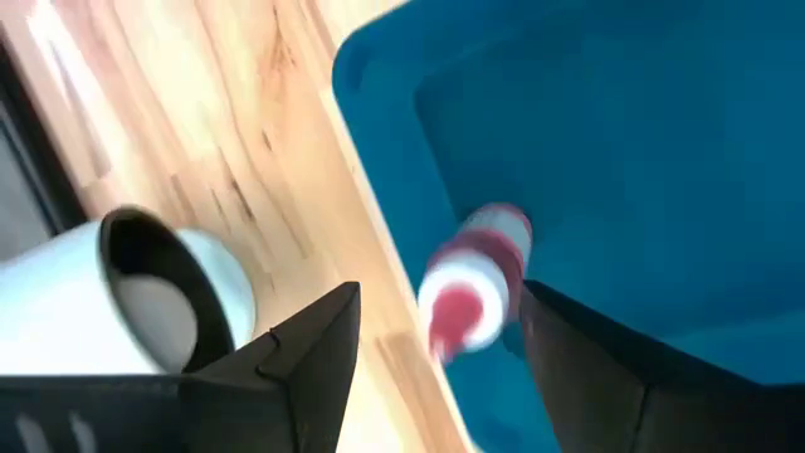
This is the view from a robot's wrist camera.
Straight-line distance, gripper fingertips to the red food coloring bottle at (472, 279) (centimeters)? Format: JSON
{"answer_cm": 1.7}
